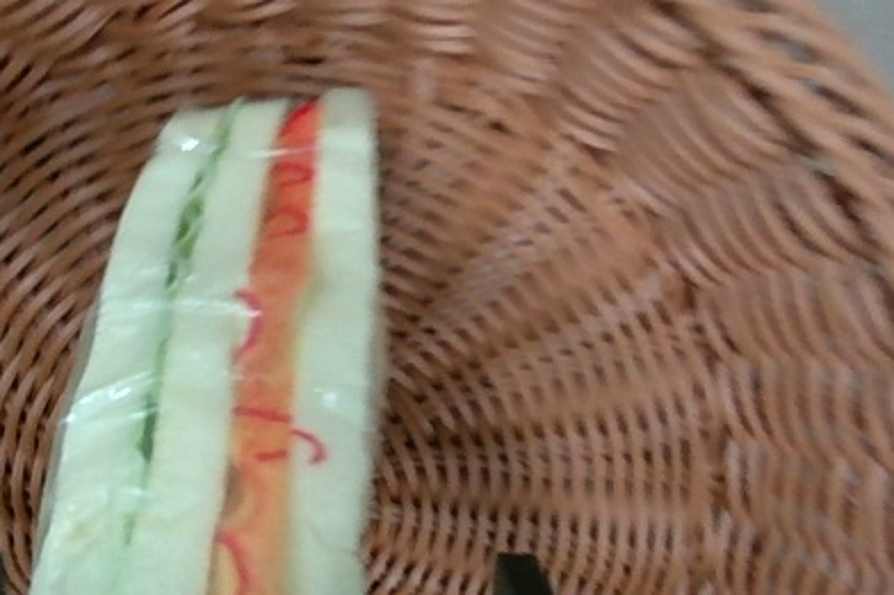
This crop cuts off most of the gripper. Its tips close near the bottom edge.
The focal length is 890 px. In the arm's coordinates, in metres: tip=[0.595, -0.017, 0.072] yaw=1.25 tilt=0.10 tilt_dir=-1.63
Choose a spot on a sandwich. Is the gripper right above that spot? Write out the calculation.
Sandwich: pixel (226, 486)
Going straight down, the gripper lands at: (255, 573)
Offset right in the image ≈ 0.000 m
Offset up in the image ≈ 0.028 m
Image right, in the arm's axes = (cos(yaw), sin(yaw)) = (cos(1.25), sin(1.25)) = (0.315, 0.949)
Image up, in the arm's axes = (-sin(yaw), cos(yaw)) = (-0.949, 0.315)
Move = offset right · image right + offset up · image up = 0.000 · (0.315, 0.949) + 0.028 · (-0.949, 0.315) = (-0.027, 0.009) m
Target = tip + move = (0.595, -0.017) + (-0.027, 0.009) = (0.568, -0.008) m
Length of the move = √((-0.027)² + 0.009²) = 0.028 m
Lined up (within 0.02 m)? 0.028 ≥ 0.02, so no
